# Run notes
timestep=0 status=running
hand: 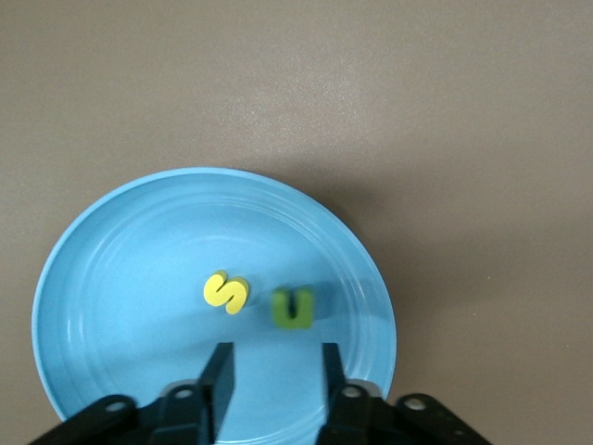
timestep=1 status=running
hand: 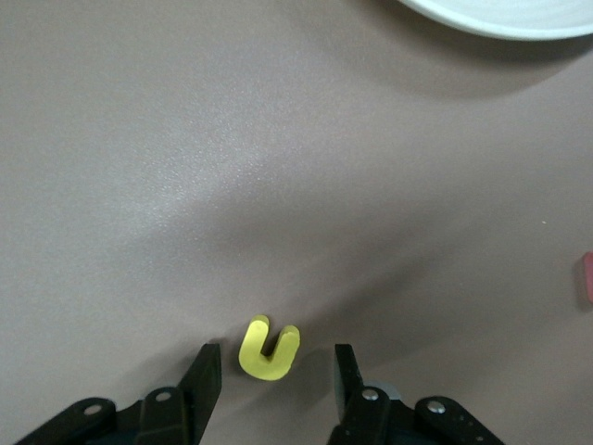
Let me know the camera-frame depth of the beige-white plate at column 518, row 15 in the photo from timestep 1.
approx. 14.8 centimeters
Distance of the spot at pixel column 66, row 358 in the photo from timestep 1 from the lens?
approx. 15.6 centimeters
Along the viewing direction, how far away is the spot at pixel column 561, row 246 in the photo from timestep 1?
approx. 16.8 centimeters
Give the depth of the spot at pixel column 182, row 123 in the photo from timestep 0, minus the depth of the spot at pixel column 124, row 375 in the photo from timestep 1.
3.7 centimeters
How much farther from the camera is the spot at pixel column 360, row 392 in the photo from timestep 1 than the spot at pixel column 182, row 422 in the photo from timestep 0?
2.1 centimeters
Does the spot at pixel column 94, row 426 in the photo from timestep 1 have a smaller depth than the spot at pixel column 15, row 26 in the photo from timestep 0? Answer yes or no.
yes
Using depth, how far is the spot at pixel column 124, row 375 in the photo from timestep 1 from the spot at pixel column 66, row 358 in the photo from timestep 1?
approx. 2.6 centimeters
